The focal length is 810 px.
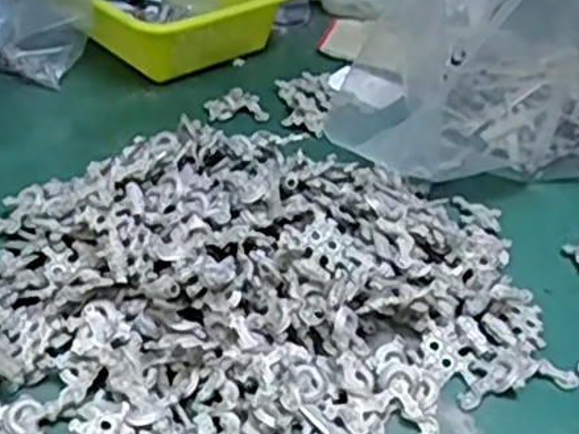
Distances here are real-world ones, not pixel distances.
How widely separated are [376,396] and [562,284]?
0.185m

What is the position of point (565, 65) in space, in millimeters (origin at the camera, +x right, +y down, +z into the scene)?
(257, -142, 768)

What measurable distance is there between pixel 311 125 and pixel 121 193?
256 mm

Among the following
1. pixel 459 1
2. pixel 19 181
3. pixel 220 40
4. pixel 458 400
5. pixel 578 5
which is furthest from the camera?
pixel 459 1

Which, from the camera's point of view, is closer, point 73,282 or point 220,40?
point 73,282

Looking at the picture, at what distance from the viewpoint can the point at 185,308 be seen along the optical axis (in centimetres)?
49.9

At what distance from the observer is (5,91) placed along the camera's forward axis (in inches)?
29.63

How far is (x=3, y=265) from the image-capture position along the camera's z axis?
523 millimetres

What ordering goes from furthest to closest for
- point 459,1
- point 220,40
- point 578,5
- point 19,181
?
point 459,1, point 220,40, point 578,5, point 19,181

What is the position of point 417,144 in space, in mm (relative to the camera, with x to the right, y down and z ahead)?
(102, -58, 653)

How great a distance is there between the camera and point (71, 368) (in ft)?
1.536

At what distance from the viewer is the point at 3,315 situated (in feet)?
1.568

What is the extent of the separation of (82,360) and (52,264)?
79 millimetres

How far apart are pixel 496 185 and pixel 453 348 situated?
216 millimetres

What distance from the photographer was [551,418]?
47.6 cm

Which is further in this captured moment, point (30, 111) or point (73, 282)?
point (30, 111)

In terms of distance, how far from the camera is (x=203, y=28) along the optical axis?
2.506ft

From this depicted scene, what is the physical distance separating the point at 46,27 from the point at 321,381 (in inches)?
20.24

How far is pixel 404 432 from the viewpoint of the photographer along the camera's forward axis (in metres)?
0.460

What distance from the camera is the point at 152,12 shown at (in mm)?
901

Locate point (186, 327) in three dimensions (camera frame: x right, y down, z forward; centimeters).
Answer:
(-6.1, 6.5, 48.0)

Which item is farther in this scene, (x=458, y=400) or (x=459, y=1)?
(x=459, y=1)

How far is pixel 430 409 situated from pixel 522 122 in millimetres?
342
